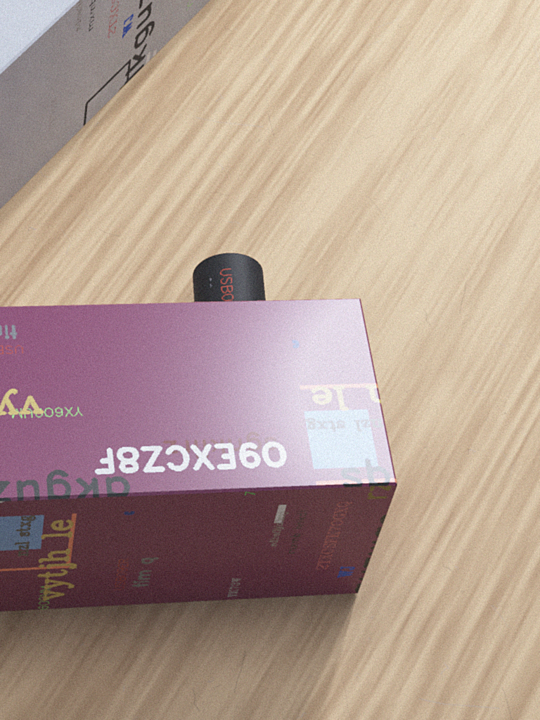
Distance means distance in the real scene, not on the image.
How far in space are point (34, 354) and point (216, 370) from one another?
0.190ft

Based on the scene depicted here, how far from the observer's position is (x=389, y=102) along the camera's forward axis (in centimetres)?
82.0

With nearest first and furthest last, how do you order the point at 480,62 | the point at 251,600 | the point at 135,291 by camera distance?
the point at 251,600
the point at 135,291
the point at 480,62

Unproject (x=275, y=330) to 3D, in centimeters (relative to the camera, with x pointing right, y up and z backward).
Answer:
(0.2, 1.0, -65.5)

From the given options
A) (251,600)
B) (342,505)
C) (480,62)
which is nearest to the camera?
(342,505)

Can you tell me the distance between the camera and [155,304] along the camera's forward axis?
0.65 meters

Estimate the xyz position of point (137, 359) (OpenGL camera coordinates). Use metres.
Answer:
(-0.042, 0.000, -0.641)

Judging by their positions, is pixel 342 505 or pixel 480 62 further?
pixel 480 62

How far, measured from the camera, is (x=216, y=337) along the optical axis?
25.59 inches

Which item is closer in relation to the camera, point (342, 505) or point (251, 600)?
point (342, 505)

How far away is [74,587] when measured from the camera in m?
0.65

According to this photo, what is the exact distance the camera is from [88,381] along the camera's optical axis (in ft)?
2.08

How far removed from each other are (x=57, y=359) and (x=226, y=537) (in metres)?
0.08

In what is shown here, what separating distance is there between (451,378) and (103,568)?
165 millimetres

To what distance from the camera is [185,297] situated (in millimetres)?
747

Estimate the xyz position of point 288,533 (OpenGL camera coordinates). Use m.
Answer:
(0.006, -0.055, -0.644)

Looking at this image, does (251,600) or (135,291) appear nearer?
(251,600)

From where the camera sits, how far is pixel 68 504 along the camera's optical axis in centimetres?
61.1

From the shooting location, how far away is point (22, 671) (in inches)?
25.63

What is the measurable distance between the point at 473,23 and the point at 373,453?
0.932 feet

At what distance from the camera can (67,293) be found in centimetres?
74.1

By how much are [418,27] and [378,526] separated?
10.97 inches
